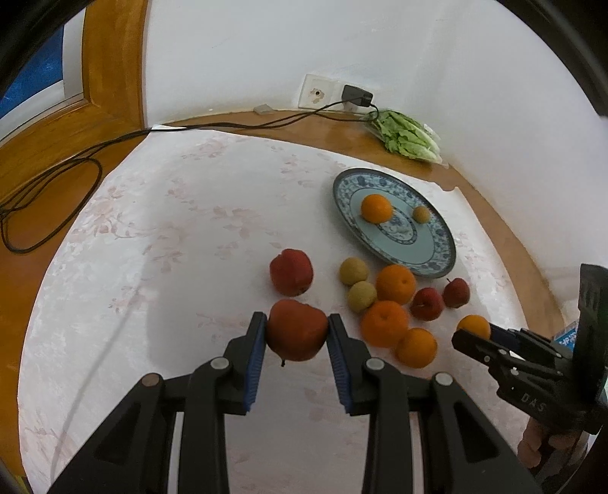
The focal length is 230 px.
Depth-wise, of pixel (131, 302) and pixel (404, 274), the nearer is pixel (131, 302).
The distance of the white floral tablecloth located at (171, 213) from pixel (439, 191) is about 44.2 cm.
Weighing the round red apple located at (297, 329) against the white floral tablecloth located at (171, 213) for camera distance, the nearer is the round red apple.
